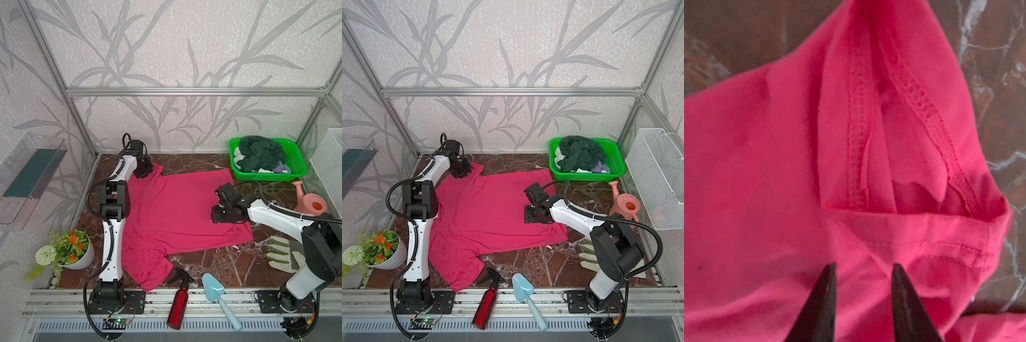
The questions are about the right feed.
Under 2.9 cm from my fingertips to the pink shirt at (697,192)? (Y/N)

N

